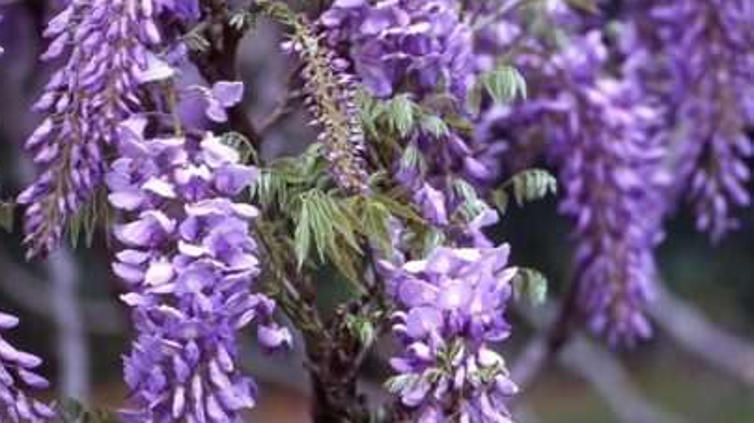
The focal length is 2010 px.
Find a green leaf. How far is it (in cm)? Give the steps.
Pixel: (497, 88)
Endpoints: (465, 99), (523, 79)
Span in the image = sqrt((523 - 465)^2 + (99 - 79)^2) = 61 px
Physical span: about 4.0 cm
Depth = focal length * physical span / span in the image = 2010 * 4.0 / 61 = 131.8 cm
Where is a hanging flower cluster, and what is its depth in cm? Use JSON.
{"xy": [105, 58], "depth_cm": 114.9}
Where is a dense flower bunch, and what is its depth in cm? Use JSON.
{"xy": [181, 327], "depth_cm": 114.5}
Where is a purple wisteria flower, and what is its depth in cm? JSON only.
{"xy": [458, 373], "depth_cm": 116.7}
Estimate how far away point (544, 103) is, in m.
1.669
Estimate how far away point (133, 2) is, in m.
1.157
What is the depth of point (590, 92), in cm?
168.2
